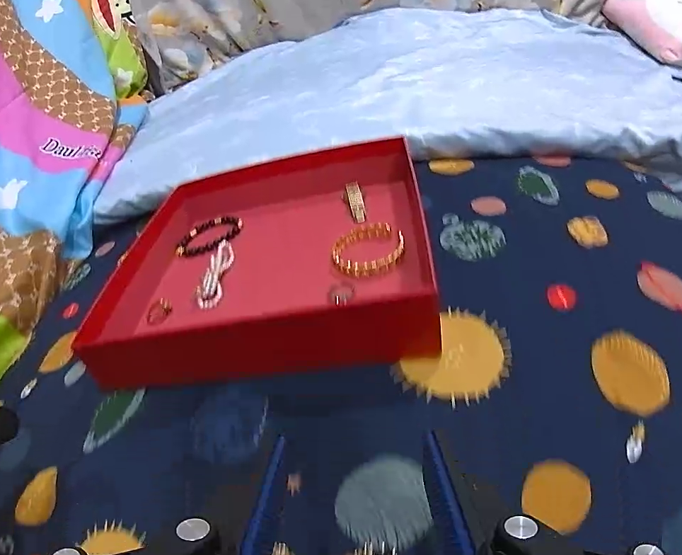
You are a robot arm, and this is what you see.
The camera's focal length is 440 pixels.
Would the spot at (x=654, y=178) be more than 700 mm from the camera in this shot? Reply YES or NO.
NO
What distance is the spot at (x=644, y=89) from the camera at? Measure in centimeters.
~53 cm
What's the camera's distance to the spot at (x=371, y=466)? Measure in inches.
~8 in
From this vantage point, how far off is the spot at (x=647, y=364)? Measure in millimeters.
~206 mm
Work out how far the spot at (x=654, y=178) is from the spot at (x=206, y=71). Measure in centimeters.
~118 cm
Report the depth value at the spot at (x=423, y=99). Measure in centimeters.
~54 cm
